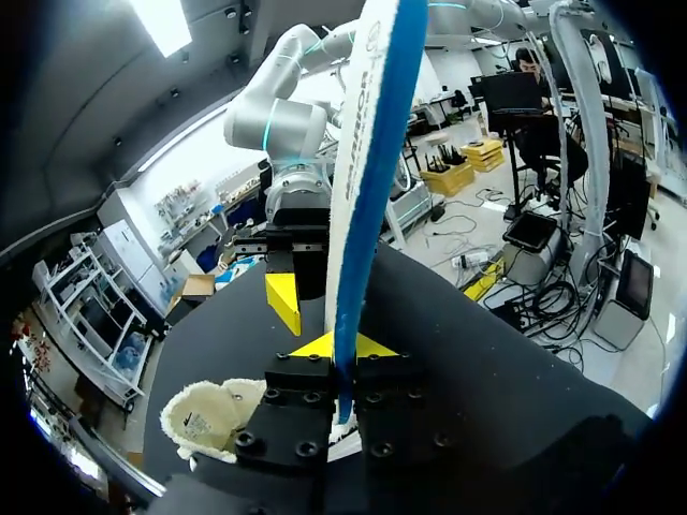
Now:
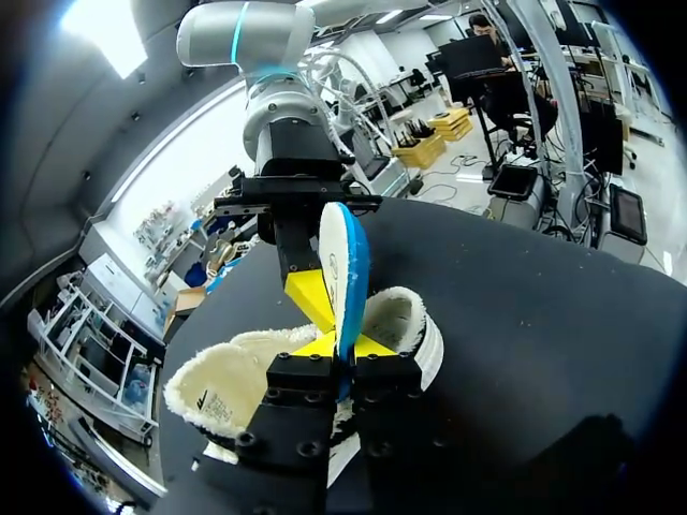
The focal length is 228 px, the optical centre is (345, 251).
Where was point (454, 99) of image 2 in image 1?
[491, 128]
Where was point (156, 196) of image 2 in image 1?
[182, 173]
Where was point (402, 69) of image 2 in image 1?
[444, 88]
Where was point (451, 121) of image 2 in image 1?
[483, 152]
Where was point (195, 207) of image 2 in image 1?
[220, 191]
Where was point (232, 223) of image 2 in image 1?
[250, 221]
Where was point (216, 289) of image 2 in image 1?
[222, 291]
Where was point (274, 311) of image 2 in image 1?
[267, 334]
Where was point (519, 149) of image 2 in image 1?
[543, 197]
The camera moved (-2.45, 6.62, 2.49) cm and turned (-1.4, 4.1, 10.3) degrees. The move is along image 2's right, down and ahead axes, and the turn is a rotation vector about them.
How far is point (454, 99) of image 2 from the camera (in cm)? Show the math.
In image 1: (491, 128)
Lens distortion: too large to triangulate
Depth ~ 245.6 cm
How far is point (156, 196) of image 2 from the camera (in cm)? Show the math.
In image 1: (182, 173)
Lens distortion: too large to triangulate
Depth ~ 322.4 cm
